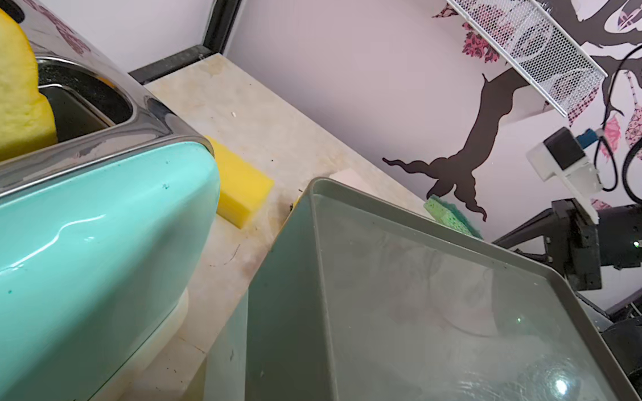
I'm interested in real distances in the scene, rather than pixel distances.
From point (226, 101) to point (348, 102) it is 26.2cm.
In this image, point (407, 40) is behind point (207, 195) by roughly 48.9cm.
In camera coordinates, point (348, 102) has a depth of 77.7cm.
The distance between the lens and point (435, 69) is 70.5cm.
Relative to the camera, point (226, 101) sits at a depth of 61.0cm.
A straight line from point (435, 69) to point (392, 282) would be 61.9cm long.
